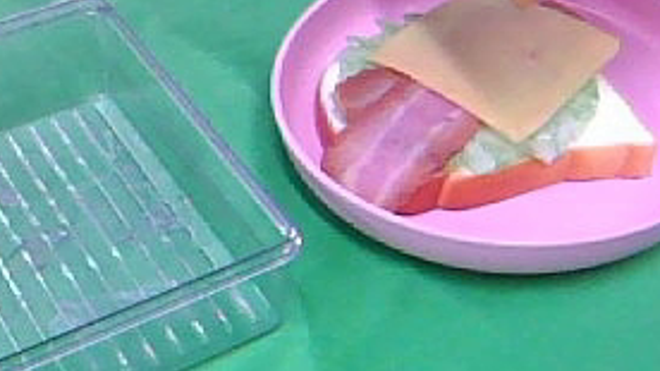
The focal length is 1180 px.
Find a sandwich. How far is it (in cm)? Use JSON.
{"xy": [481, 101], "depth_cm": 50.9}
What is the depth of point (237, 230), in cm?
47.9
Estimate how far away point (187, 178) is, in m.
0.513
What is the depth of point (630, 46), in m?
0.568
